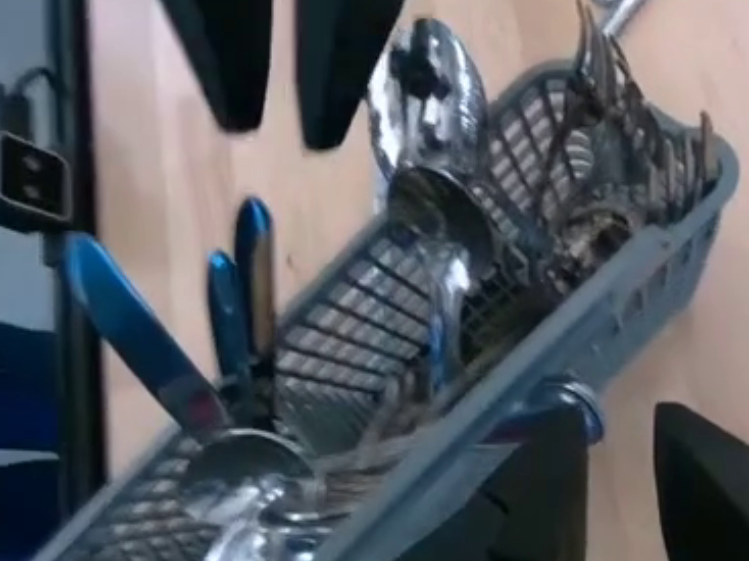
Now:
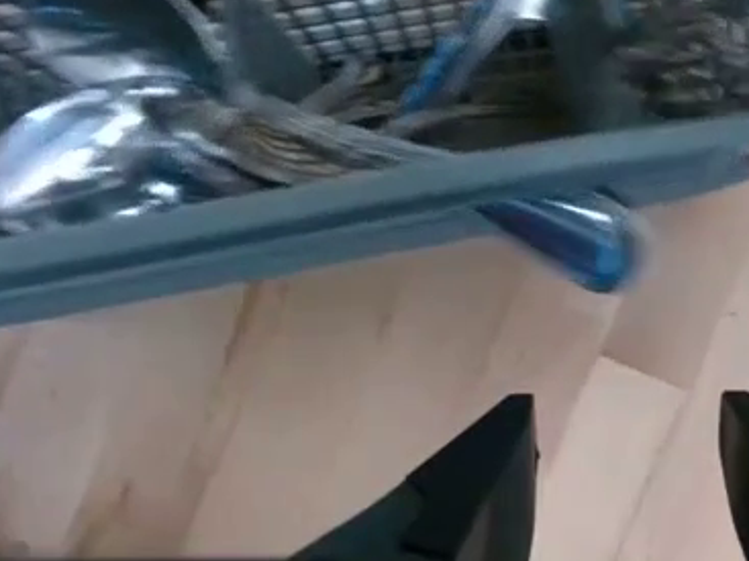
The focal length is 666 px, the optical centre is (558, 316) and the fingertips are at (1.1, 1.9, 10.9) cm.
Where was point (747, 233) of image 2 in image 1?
out of view
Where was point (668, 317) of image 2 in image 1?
[744, 399]
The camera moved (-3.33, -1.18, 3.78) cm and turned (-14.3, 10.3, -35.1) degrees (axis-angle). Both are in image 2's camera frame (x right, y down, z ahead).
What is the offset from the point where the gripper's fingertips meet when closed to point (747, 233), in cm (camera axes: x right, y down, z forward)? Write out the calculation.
Match in image 1: out of view, so can't triangulate
Depth by eye ≈ 31.0 cm
Right of the camera = (x - centre x) × depth / focal length = (747 - 558) × 31.0 / 666 = 8.8 cm
Down from the camera = (y - centre y) × depth / focal length = (233 - 316) × 31.0 / 666 = -3.9 cm
Offset = (right, down, depth) - fingertips = (8.8, -3.9, 31.0) - (1.1, 1.9, 10.9) = (7.7, -5.8, 20.1) cm
Would closing now pinch that exact spot? no
